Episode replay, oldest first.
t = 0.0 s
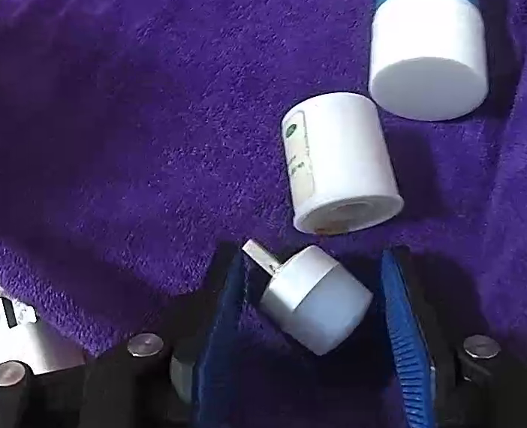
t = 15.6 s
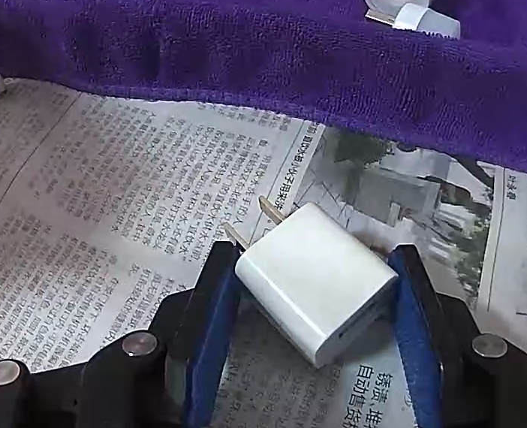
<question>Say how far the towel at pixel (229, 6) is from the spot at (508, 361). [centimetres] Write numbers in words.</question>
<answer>twelve centimetres</answer>
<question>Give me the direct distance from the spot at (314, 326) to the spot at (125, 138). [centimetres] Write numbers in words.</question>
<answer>ten centimetres</answer>
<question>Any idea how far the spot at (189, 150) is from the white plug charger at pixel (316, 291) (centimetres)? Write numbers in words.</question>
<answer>seven centimetres</answer>
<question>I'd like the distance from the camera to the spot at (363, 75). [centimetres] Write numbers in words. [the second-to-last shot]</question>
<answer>fifteen centimetres</answer>
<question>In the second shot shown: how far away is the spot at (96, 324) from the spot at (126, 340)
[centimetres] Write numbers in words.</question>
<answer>four centimetres</answer>
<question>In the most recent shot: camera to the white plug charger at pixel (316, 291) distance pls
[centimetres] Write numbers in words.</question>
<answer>ten centimetres</answer>
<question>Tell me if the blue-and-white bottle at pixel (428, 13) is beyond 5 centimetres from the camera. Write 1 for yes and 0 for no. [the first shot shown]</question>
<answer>1</answer>
